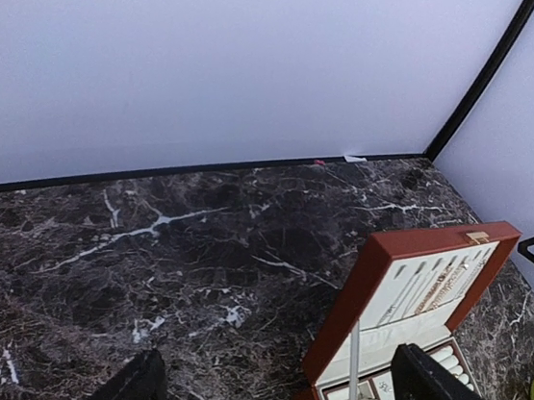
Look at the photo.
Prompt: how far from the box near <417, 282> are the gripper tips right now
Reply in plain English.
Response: Distance from the claw tips to the box near <417, 282> is estimated at 235 millimeters.

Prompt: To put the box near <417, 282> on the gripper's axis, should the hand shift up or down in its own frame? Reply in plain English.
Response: In the gripper's own frame, pointing straight at the box near <417, 282> requires the gripper to move down.

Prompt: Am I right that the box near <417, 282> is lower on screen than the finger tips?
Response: No.

